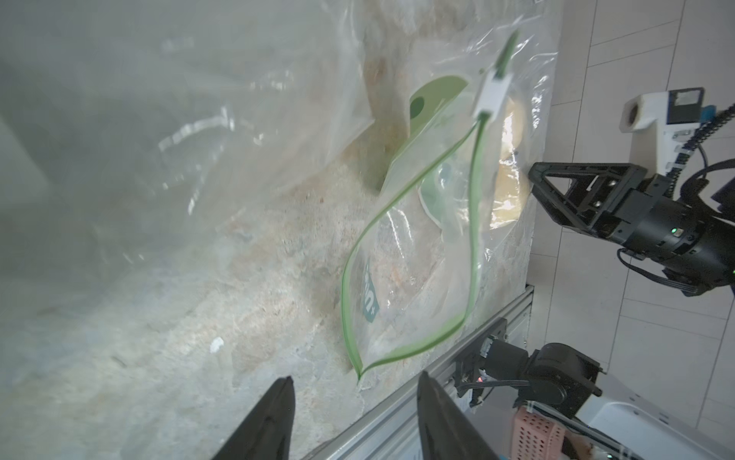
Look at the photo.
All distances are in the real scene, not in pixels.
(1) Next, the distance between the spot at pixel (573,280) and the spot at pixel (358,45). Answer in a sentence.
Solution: The segment joining the spot at pixel (573,280) and the spot at pixel (358,45) has a length of 692 mm.
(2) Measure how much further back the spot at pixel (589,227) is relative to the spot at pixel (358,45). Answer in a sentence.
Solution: From the camera, the spot at pixel (589,227) is more distant than the spot at pixel (358,45) by 67 mm.
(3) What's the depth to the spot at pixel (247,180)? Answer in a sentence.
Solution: Along the camera's viewing axis, the spot at pixel (247,180) is 163 mm out.
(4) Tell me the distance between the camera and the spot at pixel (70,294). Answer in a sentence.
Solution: The range from the camera to the spot at pixel (70,294) is 118 mm.
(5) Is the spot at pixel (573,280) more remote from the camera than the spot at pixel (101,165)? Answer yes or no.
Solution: yes
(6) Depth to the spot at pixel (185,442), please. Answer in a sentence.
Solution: The distance between the lens and the spot at pixel (185,442) is 160 mm.
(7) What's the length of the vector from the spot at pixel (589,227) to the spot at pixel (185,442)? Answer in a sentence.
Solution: Going straight from the spot at pixel (589,227) to the spot at pixel (185,442) covers 394 mm.
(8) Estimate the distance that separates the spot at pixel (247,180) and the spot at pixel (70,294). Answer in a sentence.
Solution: The spot at pixel (247,180) and the spot at pixel (70,294) sit about 96 mm from each other.
